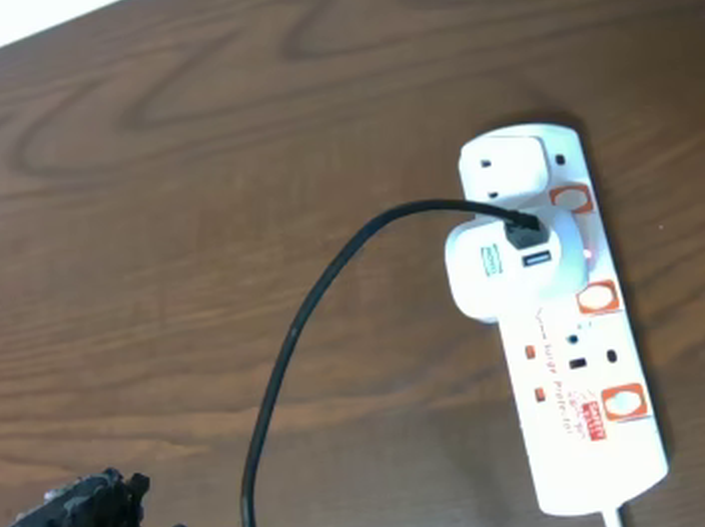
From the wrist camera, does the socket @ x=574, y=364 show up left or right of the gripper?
right

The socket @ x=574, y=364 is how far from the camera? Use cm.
33.0

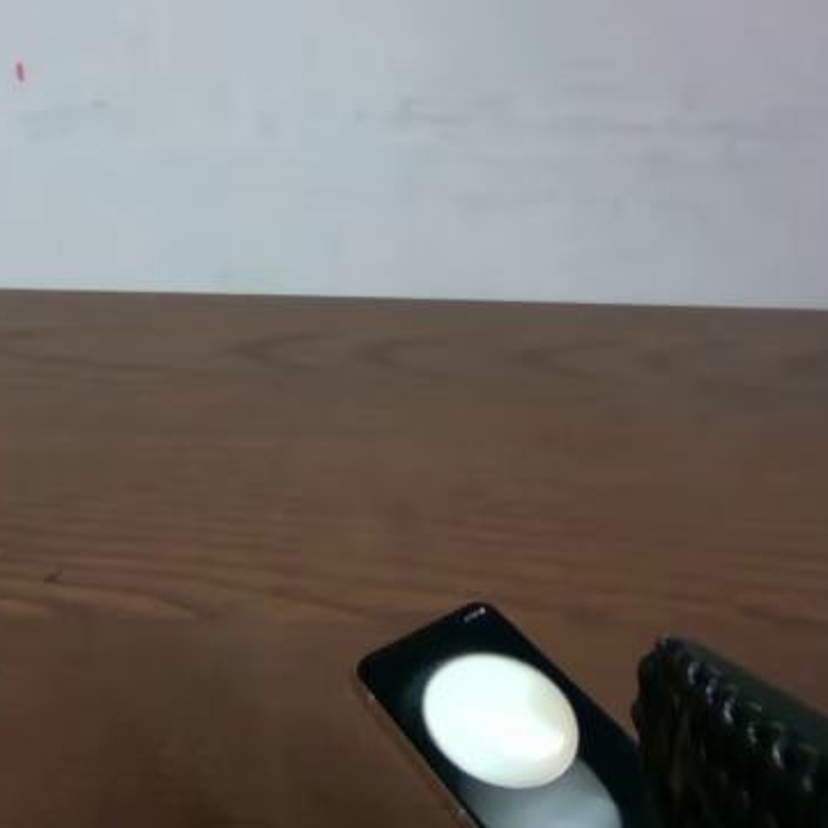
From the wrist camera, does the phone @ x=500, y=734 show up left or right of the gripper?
right

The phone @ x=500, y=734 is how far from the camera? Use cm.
26.6

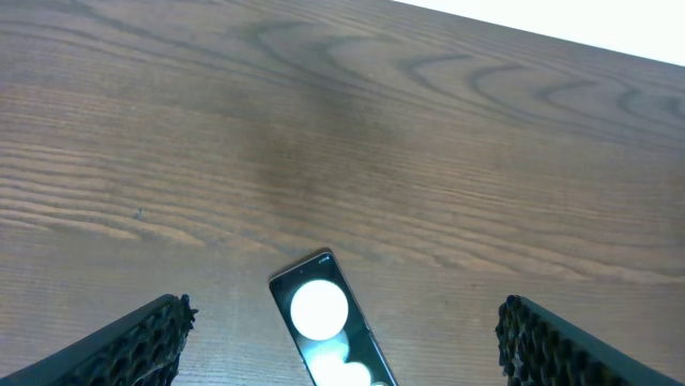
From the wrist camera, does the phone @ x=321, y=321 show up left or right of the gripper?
left

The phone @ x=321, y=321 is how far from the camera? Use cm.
33.6

